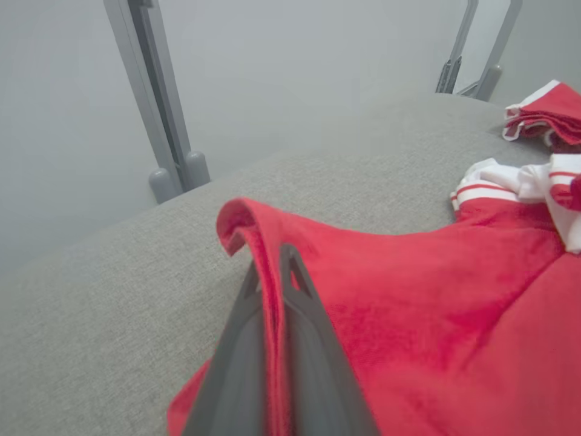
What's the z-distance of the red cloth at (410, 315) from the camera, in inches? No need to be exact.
Estimated at 6 in.
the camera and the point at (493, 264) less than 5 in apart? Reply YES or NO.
NO
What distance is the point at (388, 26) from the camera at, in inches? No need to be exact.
28 in.
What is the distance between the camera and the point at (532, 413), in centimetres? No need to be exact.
The camera is 11 cm from the point at (532, 413).
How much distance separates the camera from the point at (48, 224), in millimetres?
Its depth is about 436 mm.
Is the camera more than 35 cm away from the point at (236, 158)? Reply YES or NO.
YES
